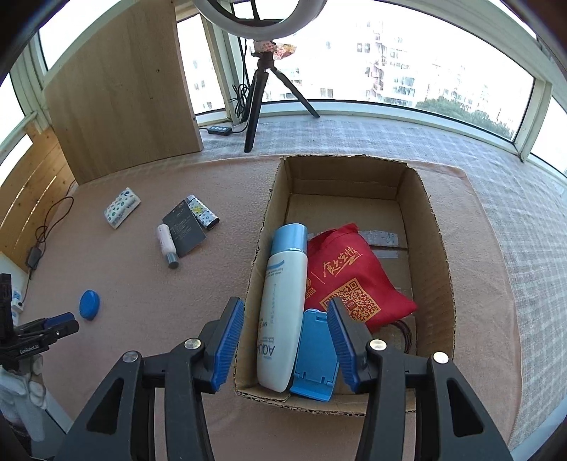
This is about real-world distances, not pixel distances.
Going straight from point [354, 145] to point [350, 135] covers 0.037 m.
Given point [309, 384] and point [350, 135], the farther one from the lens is point [350, 135].
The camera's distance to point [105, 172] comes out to 0.450 m.
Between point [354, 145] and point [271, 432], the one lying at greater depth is point [354, 145].
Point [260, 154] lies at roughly 0.372 m from the camera.
